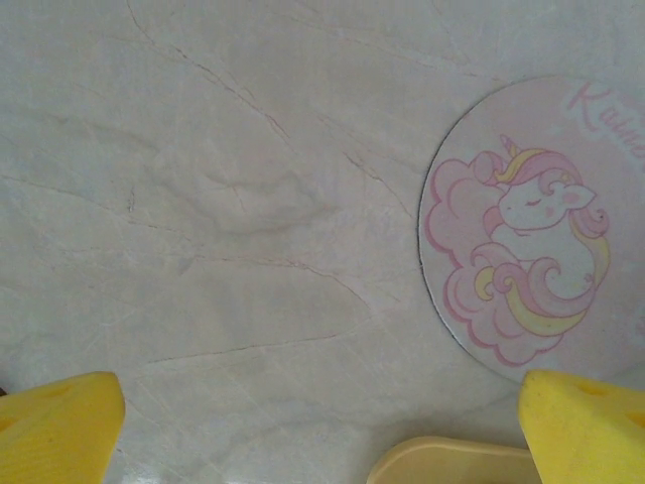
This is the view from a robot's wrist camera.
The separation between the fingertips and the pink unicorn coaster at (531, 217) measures 19.0 cm.
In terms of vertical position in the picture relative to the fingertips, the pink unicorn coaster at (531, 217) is further up.
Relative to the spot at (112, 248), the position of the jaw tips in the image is lower.
